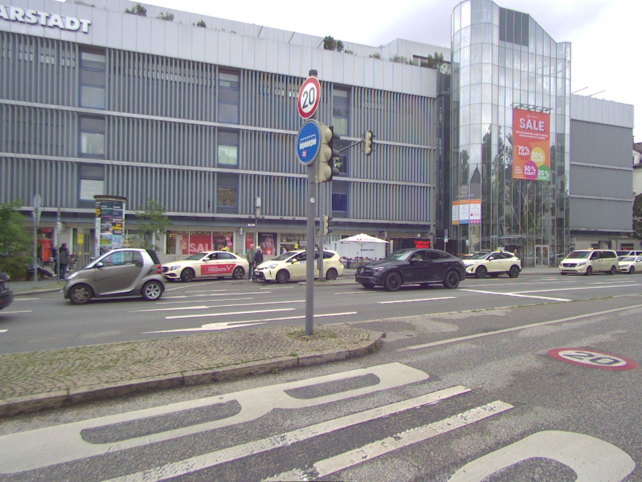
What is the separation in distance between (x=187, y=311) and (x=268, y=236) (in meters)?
31.4

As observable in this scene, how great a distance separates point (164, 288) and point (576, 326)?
34.1ft

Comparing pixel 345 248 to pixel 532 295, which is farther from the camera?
pixel 345 248

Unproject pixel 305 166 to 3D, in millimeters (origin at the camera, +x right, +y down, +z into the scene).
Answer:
(-229, -1075, 5924)

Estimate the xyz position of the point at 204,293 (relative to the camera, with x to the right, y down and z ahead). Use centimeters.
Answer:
(-377, 163, 1261)

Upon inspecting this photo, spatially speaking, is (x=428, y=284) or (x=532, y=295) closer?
(x=532, y=295)

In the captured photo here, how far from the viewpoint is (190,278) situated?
18.3 meters

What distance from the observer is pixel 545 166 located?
137 feet

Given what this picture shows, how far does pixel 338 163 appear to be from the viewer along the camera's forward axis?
4057cm

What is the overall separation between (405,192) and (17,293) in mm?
38389

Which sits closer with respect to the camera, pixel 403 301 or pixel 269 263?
pixel 403 301

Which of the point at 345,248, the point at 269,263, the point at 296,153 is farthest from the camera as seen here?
the point at 345,248

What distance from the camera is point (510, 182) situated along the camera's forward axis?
132 feet

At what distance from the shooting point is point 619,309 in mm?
9050

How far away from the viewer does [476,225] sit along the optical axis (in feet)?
128

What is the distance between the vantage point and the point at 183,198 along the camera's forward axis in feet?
114

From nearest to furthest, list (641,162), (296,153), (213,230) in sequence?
1. (296,153)
2. (213,230)
3. (641,162)

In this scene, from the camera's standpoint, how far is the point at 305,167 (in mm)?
5950

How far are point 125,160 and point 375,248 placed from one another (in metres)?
25.7

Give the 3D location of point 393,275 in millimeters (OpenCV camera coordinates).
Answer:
(2718, 1270, 15028)

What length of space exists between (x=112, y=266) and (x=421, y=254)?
1131cm

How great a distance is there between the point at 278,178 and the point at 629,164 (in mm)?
59926

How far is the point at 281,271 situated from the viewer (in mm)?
18489
